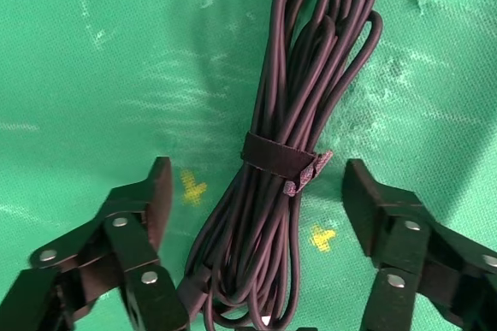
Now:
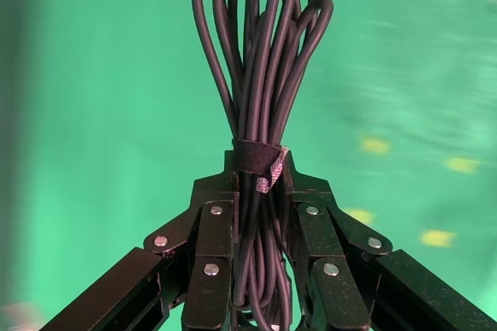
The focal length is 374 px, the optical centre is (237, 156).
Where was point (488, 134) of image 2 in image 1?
hidden
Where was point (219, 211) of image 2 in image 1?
on the gripper
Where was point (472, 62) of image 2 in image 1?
[372, 81]
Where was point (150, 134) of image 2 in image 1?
out of view
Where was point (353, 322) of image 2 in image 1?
on the gripper
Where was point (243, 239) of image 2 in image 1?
moved
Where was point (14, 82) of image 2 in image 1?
out of view
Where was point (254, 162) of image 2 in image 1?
moved
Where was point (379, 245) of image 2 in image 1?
on the gripper
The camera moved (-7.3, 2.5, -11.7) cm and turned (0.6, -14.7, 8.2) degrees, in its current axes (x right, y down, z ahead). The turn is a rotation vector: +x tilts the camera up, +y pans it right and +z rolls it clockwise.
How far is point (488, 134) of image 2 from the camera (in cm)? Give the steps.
Match in image 1: hidden, so can't triangulate
Estimated depth ≈ 26.1 cm
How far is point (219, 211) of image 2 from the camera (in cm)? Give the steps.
Match in image 1: it moves with the camera, so can't triangulate
Estimated depth ≈ 12.0 cm
